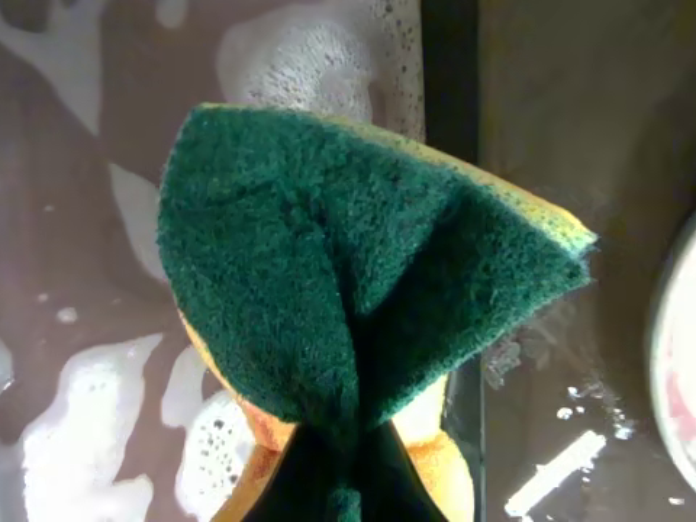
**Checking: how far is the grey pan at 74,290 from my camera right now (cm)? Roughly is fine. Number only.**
16

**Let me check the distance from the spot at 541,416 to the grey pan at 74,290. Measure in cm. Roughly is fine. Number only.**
19

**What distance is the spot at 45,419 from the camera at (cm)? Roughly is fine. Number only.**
17

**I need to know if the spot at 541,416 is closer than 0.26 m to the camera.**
Yes.

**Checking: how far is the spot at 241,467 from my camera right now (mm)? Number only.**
181

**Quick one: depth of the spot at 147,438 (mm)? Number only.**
176

